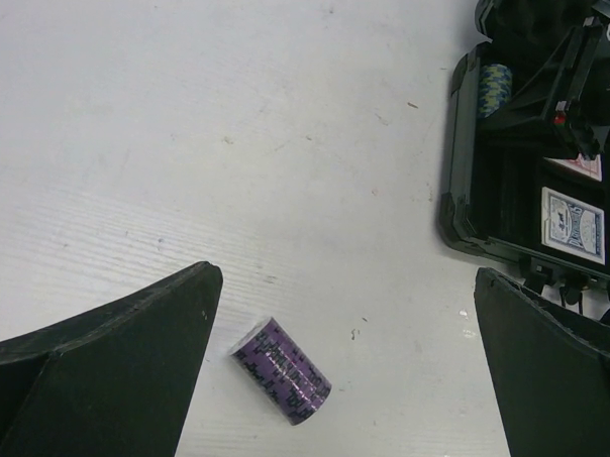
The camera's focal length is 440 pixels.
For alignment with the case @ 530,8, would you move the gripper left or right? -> right
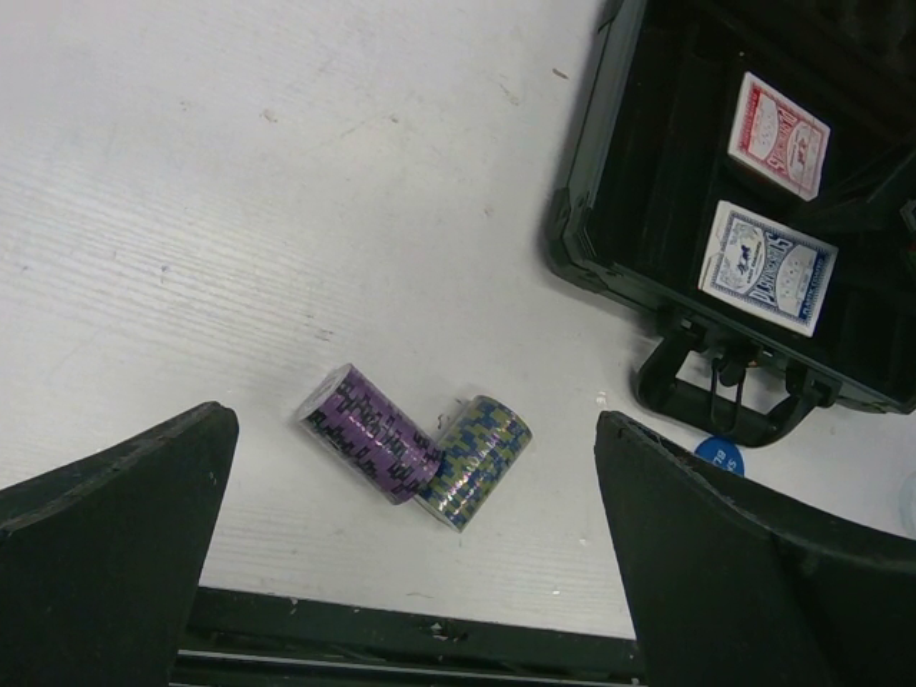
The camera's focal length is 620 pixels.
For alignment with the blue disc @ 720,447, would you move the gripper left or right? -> right
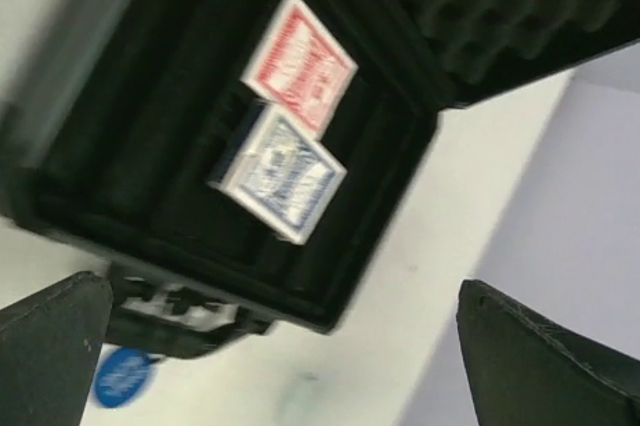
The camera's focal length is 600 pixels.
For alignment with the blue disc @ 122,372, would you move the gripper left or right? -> left
